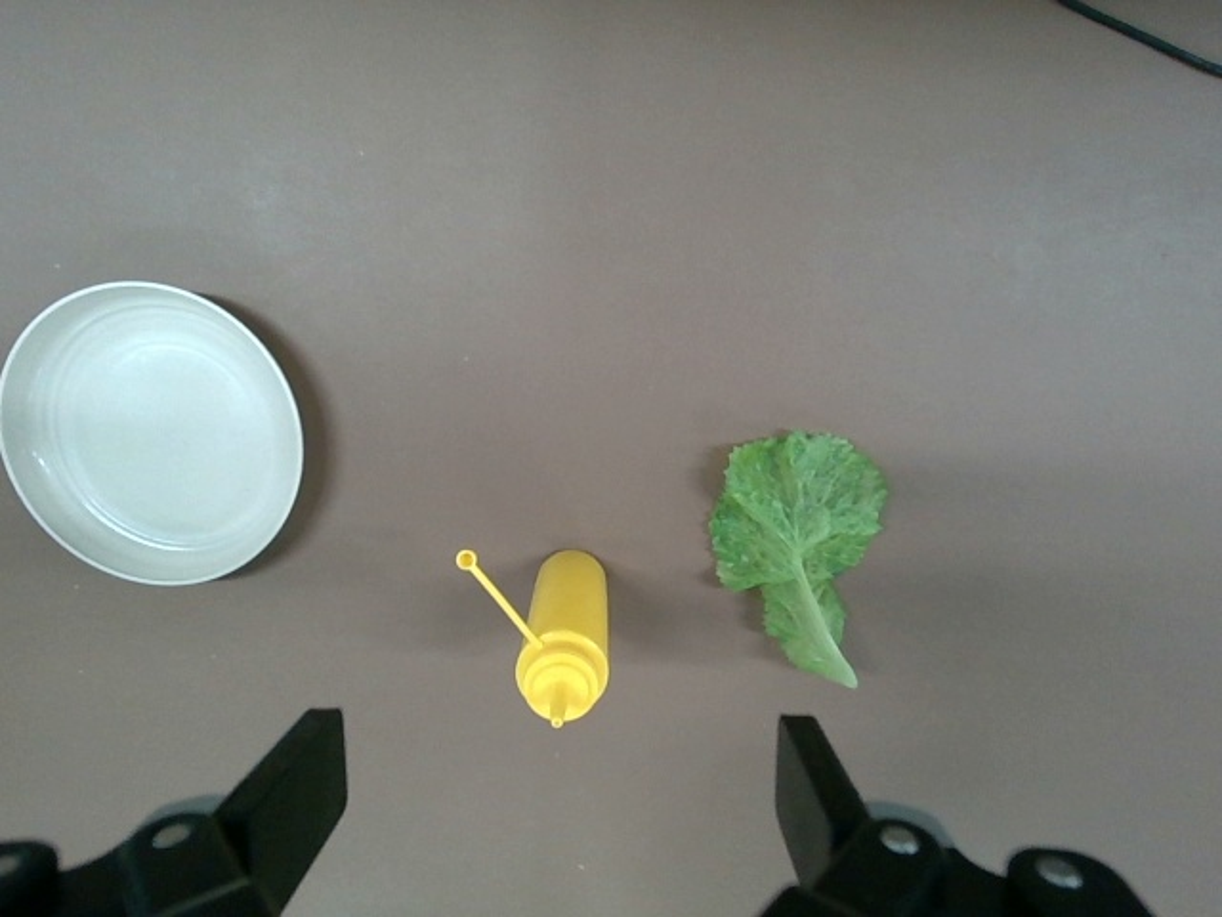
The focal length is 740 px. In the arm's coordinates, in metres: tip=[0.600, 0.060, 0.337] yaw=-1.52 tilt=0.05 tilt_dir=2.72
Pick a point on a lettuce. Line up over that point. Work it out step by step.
Lettuce: pixel (799, 505)
Where the gripper would land: (607, 468)
Gap right in the picture ≈ 0.126 m
Gap up in the picture ≈ -0.022 m
Picture right, in the arm's axes = (cos(yaw), sin(yaw)) = (cos(-1.52), sin(-1.52)) = (0.051, -0.999)
Picture up, in the arm's axes = (-sin(yaw), cos(yaw)) = (0.999, 0.051)
Move = gap right × picture right + gap up × picture up = 0.126 × (0.051, -0.999) + (-0.022) × (0.999, 0.051) = (-0.016, -0.127) m
Goal = tip + move = (0.600, 0.060) + (-0.016, -0.127) = (0.584, -0.067) m
Length of the move = √((-0.016)² + (-0.127)²) = 0.128 m
Lined up before the move (within 0.02 m)? 0.128 ≥ 0.02, so no
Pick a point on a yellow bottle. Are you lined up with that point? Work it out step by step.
Yellow bottle: pixel (562, 660)
Where the gripper would land: (607, 468)
Gap right in the picture ≈ -0.019 m
Gap up in the picture ≈ -0.072 m
Picture right, in the arm's axes = (cos(yaw), sin(yaw)) = (cos(-1.52), sin(-1.52)) = (0.051, -0.999)
Picture up, in the arm's axes = (-sin(yaw), cos(yaw)) = (0.999, 0.051)
Move = gap right × picture right + gap up × picture up = -0.019 × (0.051, -0.999) + (-0.072) × (0.999, 0.051) = (-0.073, 0.015) m
Goal = tip + move = (0.600, 0.060) + (-0.073, 0.015) = (0.527, 0.075) m
Length of the move = √((-0.073)² + 0.015²) = 0.075 m
Lined up (within 0.02 m)? 0.075 ≥ 0.02, so no
